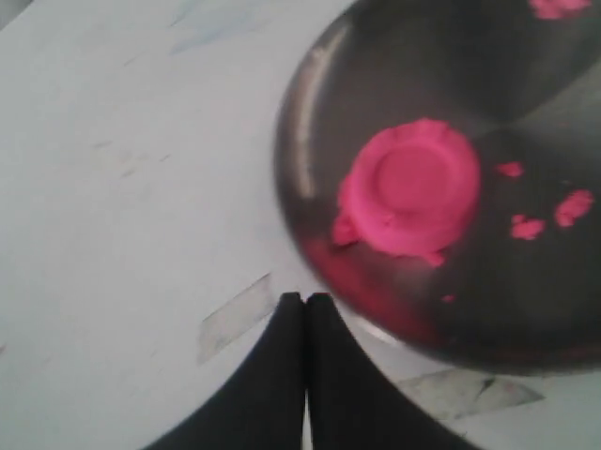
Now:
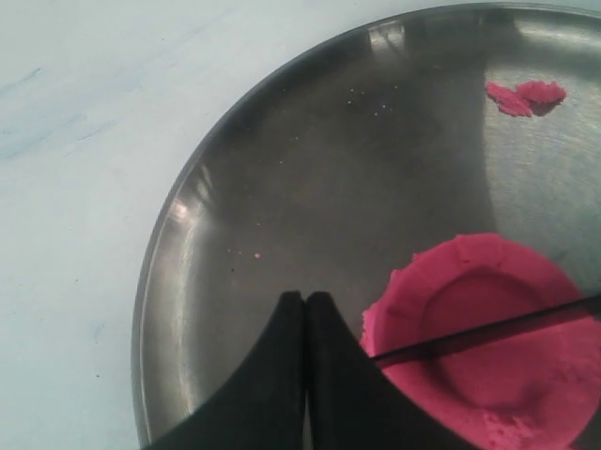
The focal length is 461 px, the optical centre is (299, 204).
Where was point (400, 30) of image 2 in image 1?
out of view
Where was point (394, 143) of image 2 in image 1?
[451, 27]
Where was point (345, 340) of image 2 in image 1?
on the gripper
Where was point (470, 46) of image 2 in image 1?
out of view
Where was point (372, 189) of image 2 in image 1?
[429, 57]
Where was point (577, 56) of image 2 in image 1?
out of view
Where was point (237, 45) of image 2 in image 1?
out of view
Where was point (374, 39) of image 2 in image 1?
out of view
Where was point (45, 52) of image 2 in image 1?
out of view
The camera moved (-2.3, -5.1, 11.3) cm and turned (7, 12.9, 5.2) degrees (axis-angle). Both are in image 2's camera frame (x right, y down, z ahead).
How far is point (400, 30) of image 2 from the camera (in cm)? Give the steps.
Match in image 1: out of view, so can't triangulate
Depth: about 20.3 cm
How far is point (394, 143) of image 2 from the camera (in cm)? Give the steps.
Match in image 1: (451, 27)
Lens distortion: small
Corrected for the turn = (451, 27) rotated by (-7, -12.9, -5.2) degrees = (326, 88)
Disparity in x = 326 - 394 = -68 px
Pixels from centre = 326 - 299 = 27 px
Depth = (focal length * move right - pixels from centre * move ahead) / disparity = (461 * (-2.3) - 27 * 11.3) / (-68) = (-1060.3 - 305.1) / (-68) = -1365.4 / (-68) = 20.1 cm
